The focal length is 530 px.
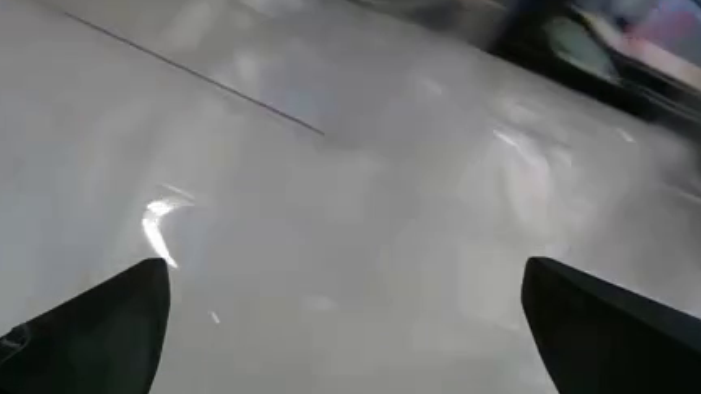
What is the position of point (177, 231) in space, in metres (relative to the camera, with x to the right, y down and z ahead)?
(-0.073, 0.014, 0.218)

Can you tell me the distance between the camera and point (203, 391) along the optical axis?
0.182m

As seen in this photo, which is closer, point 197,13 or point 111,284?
point 111,284

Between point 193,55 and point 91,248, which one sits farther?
point 193,55

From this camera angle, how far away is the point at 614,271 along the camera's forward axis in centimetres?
33.1

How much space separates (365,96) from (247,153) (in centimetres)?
10.6

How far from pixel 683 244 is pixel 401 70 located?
23.3 centimetres

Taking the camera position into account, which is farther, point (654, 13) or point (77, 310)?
point (654, 13)

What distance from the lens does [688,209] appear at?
419 millimetres

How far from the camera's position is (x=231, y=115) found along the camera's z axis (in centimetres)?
27.6

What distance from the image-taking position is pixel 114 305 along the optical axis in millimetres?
80

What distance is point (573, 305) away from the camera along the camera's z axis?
0.094m

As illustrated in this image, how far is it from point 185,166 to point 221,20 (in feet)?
0.421

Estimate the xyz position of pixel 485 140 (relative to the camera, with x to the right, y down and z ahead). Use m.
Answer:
(0.091, -0.038, 0.366)

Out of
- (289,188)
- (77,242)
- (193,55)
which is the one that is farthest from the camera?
(193,55)

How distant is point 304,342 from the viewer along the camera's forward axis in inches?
8.31

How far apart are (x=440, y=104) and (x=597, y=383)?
0.298 m

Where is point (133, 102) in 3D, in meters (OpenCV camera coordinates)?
(-0.107, -0.046, 0.252)

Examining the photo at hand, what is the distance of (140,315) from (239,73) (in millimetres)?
232

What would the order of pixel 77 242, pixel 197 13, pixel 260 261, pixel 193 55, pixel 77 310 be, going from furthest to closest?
pixel 197 13
pixel 193 55
pixel 260 261
pixel 77 242
pixel 77 310

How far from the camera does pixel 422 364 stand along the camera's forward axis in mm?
229

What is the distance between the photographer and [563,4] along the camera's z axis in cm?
42.9

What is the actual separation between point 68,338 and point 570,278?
83mm
